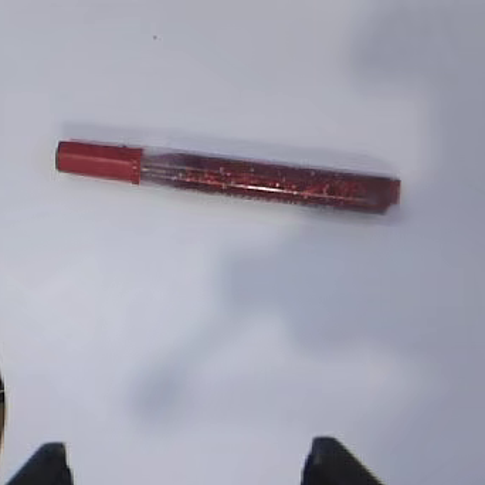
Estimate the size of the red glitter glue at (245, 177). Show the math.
Actual size ≈ 13.0 cm
Edge pixels: (55, 155), (399, 196)
Size in the image = √((399 − 55)² + (196 − 155)²) = 346 px
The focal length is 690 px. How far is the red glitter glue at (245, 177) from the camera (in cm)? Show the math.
Depth = focal length × actual size / size in the image = 690 × 13.0 / 346 = 25.9 cm
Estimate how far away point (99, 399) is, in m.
0.29
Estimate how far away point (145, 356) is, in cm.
28.5
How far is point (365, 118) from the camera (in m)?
0.27
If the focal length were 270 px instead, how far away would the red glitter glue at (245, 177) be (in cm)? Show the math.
Depth = focal length × actual size / size in the image = 270 × 13.0 / 346 = 10.1 cm
